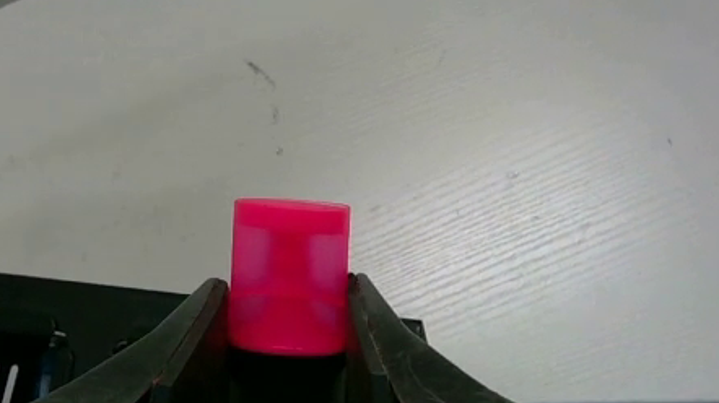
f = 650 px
Looking at this frame, how far are the fingertips from the pink cap located at 291,275, in mm?
Answer:
17mm
